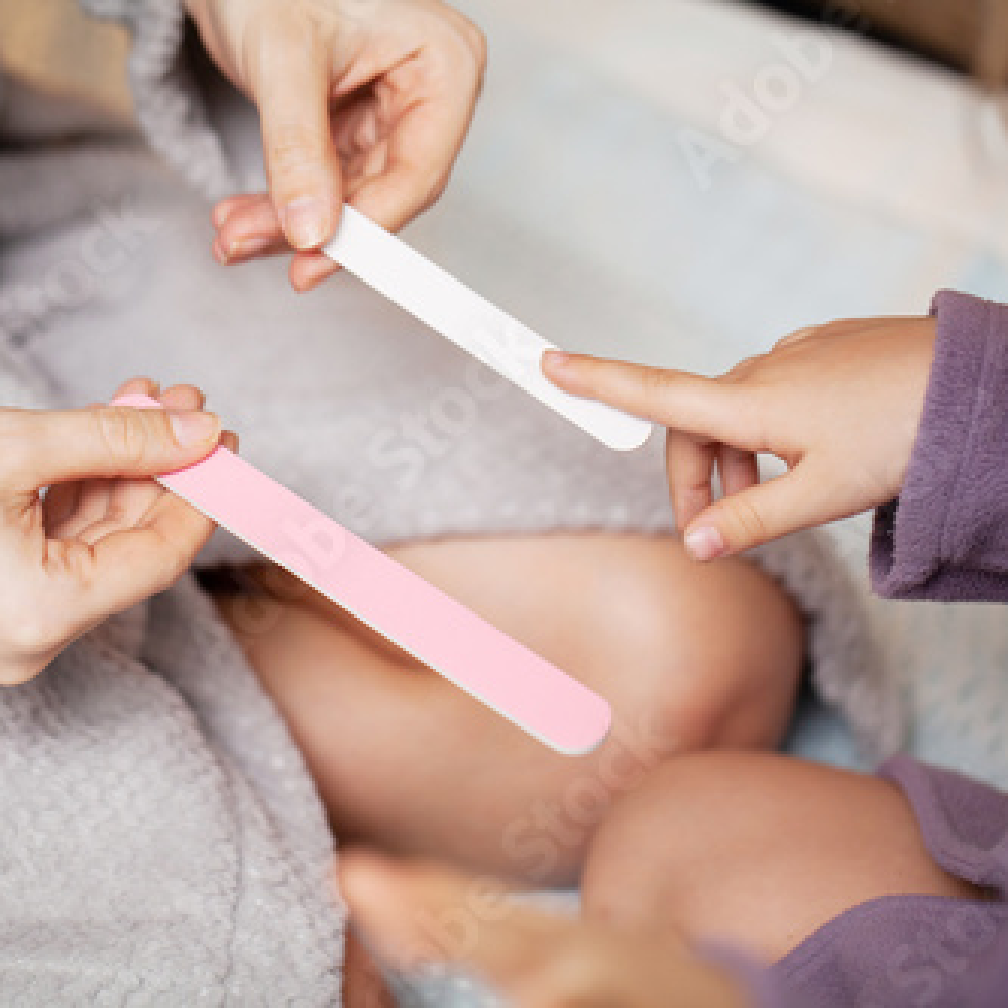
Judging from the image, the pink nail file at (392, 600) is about 17 cm long.
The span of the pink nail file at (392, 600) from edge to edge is 2 cm.
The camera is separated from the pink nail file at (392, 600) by 59 cm.
